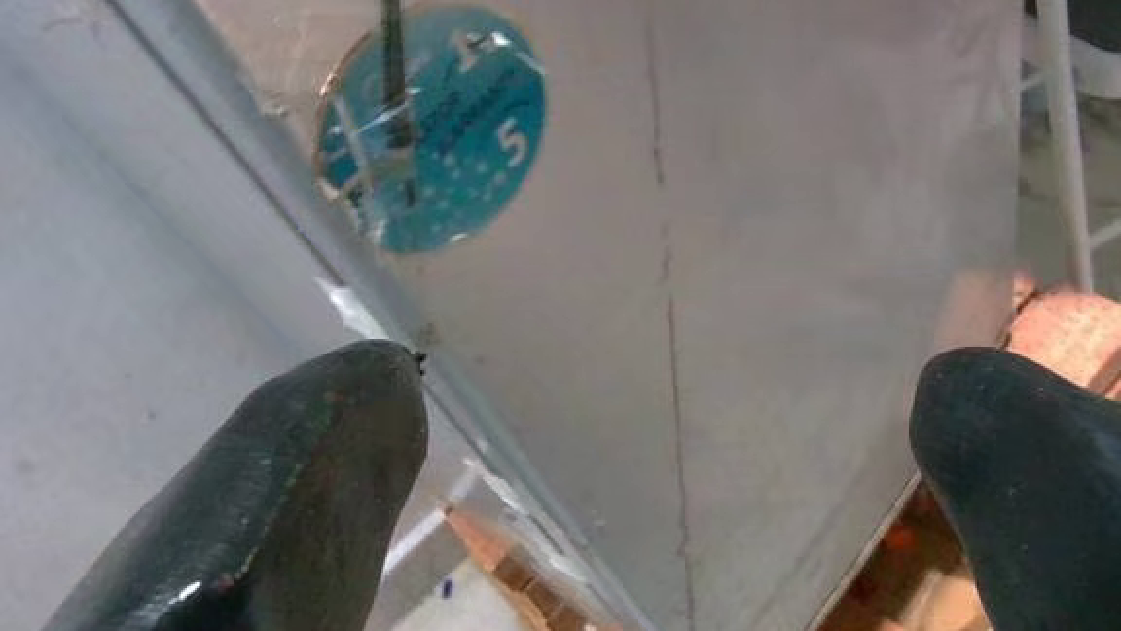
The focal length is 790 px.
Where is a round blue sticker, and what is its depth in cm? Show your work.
Pixel: (434, 123)
Opposite edges: (347, 209), (521, 35)
Size in the image = √((521 − 347)² + (209 − 35)²) = 246 px
Real size ≈ 7.2 cm
Distance = focal length × real size ÷ size in the image = 790 × 7.2 ÷ 246 = 23.1 cm
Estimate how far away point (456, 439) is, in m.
0.32
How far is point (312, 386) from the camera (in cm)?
7.9
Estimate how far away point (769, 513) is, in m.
0.47
